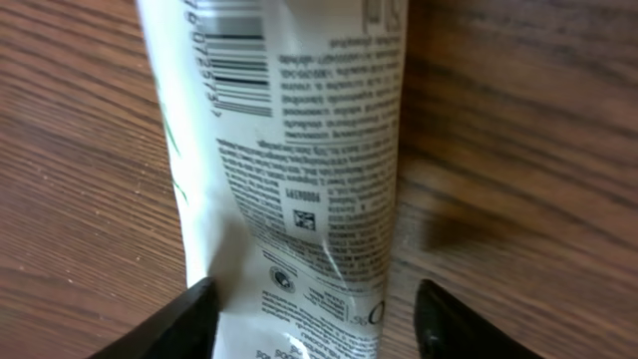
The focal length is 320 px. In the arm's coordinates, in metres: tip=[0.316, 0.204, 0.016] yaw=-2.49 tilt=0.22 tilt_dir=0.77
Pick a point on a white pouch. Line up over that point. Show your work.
White pouch: at (277, 70)
Where the gripper would land: (315, 296)
Gap right in the image ≈ -0.004 m
Gap up in the image ≈ 0.065 m
Image right, in the arm's axes = (cos(yaw), sin(yaw)) = (cos(-2.49), sin(-2.49)) = (-0.795, -0.606)
Image up, in the arm's axes = (-sin(yaw), cos(yaw)) = (0.606, -0.795)
Move = gap right · image right + gap up · image up = -0.004 · (-0.795, -0.606) + 0.065 · (0.606, -0.795) = (0.043, -0.049) m
New position = tip + move = (0.316, 0.204) + (0.043, -0.049) = (0.359, 0.155) m
Distance to move = √(0.043² + (-0.049)²) = 0.065 m
Already lined up (within 0.02 m)? 0.065 ≥ 0.02, so no
